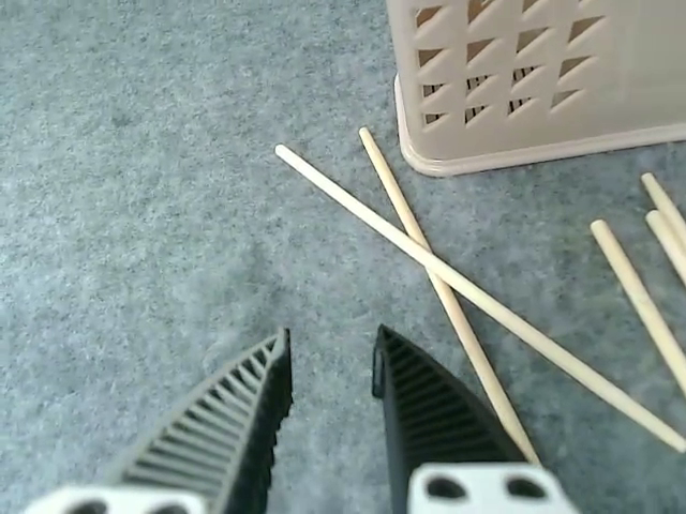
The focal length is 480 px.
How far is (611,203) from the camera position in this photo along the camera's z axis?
0.184 m

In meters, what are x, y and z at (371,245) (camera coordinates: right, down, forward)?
(0.012, -0.006, 0.200)

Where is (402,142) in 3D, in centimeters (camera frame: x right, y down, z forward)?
(2.7, -5.1, 21.4)

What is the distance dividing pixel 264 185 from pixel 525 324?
0.424ft

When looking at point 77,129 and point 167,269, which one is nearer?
point 167,269

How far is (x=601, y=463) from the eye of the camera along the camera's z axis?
0.151 m

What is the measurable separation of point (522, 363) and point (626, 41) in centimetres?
10.8

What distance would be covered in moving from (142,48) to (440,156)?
8.02 inches

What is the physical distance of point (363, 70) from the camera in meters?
0.241

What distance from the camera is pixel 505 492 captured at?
7.0 cm

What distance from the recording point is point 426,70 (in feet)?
0.519

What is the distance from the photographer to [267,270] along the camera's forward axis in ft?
0.680

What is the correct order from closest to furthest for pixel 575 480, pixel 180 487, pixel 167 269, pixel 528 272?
pixel 180 487 → pixel 575 480 → pixel 528 272 → pixel 167 269

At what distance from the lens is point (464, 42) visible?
0.148 metres

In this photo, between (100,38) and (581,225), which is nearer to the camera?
(581,225)

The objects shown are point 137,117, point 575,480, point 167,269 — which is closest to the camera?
point 575,480

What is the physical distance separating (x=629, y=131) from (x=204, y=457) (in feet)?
0.627

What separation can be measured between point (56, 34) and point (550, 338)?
13.86 inches

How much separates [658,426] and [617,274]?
0.051 metres

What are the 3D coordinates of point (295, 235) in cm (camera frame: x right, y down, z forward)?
(-2.0, -1.1, 21.1)

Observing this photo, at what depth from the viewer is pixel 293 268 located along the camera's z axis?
0.672ft

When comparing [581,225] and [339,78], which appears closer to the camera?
[581,225]

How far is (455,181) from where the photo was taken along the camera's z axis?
8.03 inches
